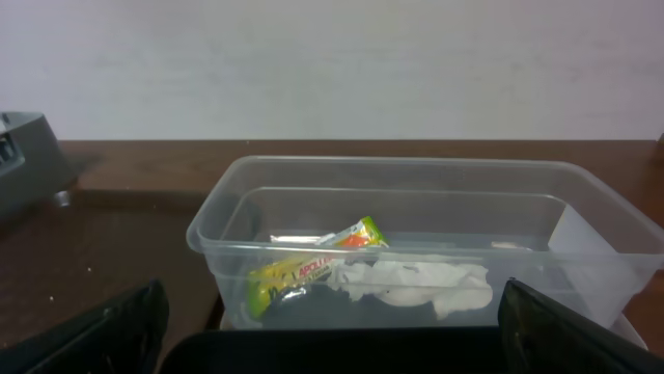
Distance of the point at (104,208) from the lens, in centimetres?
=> 43.3 centimetres
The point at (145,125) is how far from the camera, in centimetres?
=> 63.0 centimetres
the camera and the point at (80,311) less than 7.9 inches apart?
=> no
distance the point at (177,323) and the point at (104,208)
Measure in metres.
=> 0.239 metres
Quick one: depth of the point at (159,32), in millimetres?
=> 546 millimetres
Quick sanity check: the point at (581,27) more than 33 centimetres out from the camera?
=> yes
